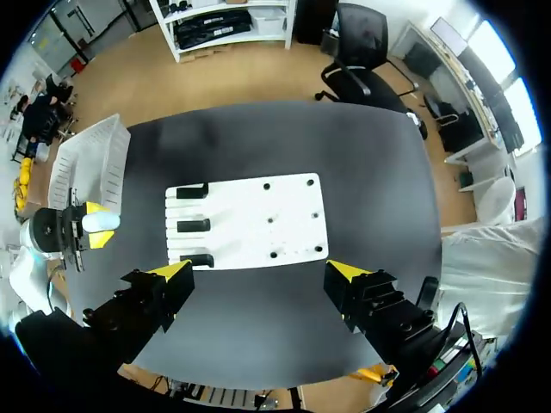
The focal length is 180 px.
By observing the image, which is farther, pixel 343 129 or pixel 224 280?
pixel 343 129

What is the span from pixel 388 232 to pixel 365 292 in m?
0.338

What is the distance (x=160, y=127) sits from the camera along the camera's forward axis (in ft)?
1.181

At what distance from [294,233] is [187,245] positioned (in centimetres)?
19.5

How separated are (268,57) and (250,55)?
0.572 ft

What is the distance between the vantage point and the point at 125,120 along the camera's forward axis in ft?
3.910

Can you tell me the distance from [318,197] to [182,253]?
0.895 feet

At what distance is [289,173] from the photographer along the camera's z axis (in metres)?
0.338

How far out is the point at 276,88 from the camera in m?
1.246

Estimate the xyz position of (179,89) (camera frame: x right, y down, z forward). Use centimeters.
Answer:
(-75.1, -97.8, 124.6)

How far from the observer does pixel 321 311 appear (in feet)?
0.960

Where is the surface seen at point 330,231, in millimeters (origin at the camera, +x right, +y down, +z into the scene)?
(120, 58, 320)

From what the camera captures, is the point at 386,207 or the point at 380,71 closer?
the point at 386,207

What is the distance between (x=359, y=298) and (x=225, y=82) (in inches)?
63.47

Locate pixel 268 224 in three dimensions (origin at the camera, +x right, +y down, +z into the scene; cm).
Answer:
(0.5, 4.2, 31.6)

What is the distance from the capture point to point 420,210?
33.1 centimetres

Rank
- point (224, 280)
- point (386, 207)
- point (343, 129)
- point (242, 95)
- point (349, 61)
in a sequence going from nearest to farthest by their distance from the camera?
point (224, 280), point (386, 207), point (343, 129), point (349, 61), point (242, 95)

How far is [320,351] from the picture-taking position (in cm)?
27.4

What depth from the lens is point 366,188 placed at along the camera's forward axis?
33.6 centimetres

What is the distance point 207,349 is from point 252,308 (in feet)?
0.505

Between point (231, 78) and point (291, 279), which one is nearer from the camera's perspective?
point (291, 279)

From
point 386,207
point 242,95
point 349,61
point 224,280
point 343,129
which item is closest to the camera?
point 224,280

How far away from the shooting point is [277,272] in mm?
307
